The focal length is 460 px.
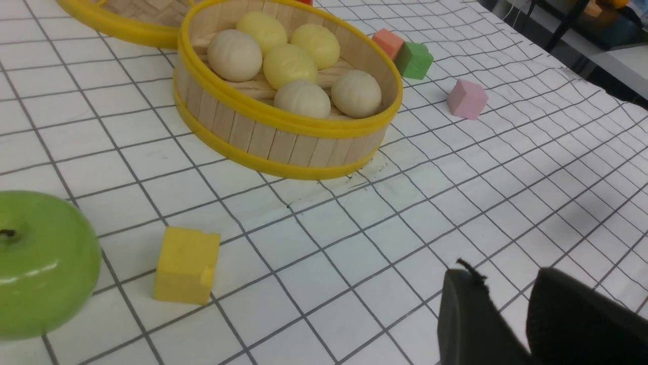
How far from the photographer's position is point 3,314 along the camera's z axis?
0.699 ft

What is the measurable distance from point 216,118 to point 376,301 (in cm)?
19.9

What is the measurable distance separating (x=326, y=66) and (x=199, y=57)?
138 mm

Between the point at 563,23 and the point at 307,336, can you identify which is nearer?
the point at 307,336

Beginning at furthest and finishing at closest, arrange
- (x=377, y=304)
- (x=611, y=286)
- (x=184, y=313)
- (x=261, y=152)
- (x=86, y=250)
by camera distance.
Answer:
(x=611, y=286) → (x=261, y=152) → (x=377, y=304) → (x=184, y=313) → (x=86, y=250)

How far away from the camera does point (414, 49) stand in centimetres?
61.4

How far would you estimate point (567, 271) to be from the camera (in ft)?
1.453

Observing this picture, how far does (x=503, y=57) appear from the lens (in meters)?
0.816

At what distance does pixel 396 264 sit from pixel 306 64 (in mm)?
212

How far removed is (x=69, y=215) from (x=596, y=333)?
0.797 feet

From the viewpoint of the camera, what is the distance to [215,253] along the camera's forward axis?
289 millimetres

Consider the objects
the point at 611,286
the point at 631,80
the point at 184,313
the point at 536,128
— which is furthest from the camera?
the point at 631,80

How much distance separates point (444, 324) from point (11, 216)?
22.0 centimetres

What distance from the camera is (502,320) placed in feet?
0.307

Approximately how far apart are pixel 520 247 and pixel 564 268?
0.046m

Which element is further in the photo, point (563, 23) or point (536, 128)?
point (563, 23)

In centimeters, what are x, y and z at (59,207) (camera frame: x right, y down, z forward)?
(-14.1, 1.0, 24.3)

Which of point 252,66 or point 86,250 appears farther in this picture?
point 252,66

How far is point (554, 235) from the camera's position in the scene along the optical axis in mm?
479

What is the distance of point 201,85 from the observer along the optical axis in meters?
0.376

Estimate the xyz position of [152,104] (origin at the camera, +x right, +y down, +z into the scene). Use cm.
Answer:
(-15.9, -7.6, 41.8)

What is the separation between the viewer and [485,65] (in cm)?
75.9

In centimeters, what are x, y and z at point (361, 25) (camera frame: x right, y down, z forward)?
(5.4, -25.4, 71.3)
